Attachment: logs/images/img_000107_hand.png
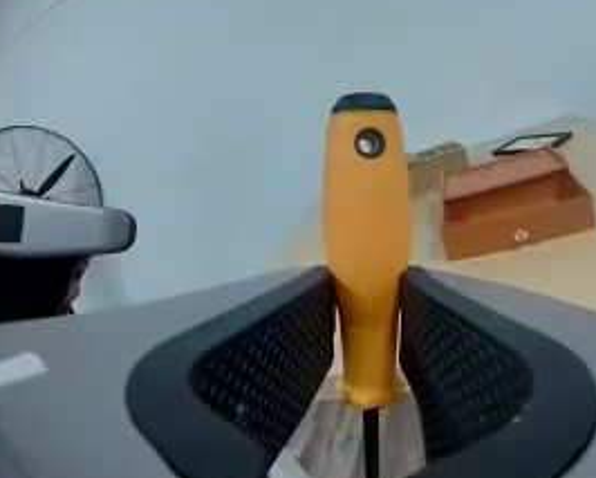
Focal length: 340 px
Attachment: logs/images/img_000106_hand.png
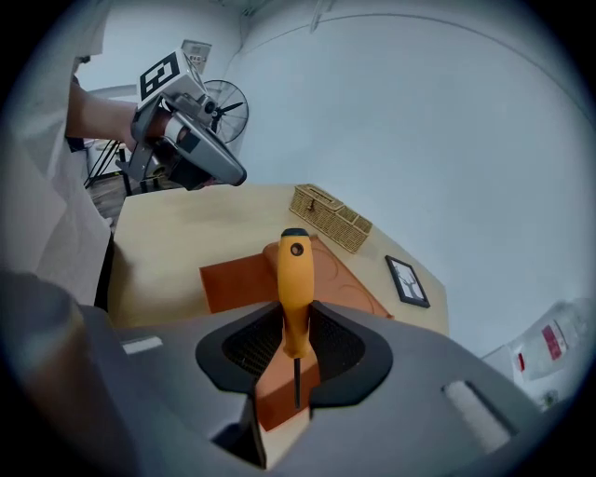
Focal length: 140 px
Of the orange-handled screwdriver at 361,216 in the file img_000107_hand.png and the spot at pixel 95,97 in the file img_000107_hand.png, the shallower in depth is the orange-handled screwdriver at 361,216 in the file img_000107_hand.png.
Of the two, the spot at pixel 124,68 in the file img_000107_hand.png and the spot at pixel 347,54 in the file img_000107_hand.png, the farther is the spot at pixel 124,68 in the file img_000107_hand.png.
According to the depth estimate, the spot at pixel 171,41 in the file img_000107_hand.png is 1.38 m from the camera.
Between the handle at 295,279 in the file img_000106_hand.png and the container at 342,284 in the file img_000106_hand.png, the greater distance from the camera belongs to the container.
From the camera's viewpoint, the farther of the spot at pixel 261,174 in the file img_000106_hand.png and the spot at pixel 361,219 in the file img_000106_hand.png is the spot at pixel 261,174 in the file img_000106_hand.png.
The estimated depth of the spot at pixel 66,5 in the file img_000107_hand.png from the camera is 1.55 m.
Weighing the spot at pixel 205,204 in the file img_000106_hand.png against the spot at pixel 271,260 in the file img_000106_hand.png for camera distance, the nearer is the spot at pixel 271,260 in the file img_000106_hand.png.
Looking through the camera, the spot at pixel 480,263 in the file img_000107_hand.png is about 0.48 m away.
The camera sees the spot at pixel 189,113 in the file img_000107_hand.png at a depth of 1.49 m.
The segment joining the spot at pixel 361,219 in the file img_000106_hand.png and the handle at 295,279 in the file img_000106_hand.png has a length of 0.48 m.
